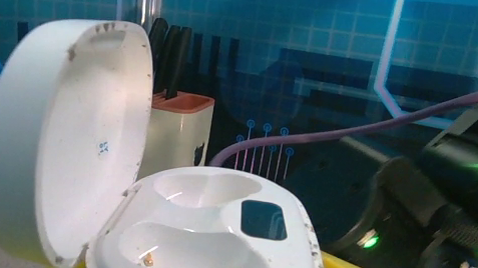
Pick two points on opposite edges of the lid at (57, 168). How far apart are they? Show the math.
True size: about 3.6 cm
Edges: (39, 261), (87, 21)
Size in the image = sqrt((87 - 39)^2 + (261 - 21)^2) = 245 px
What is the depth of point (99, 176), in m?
0.08
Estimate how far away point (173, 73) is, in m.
0.63
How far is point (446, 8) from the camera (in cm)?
63.9
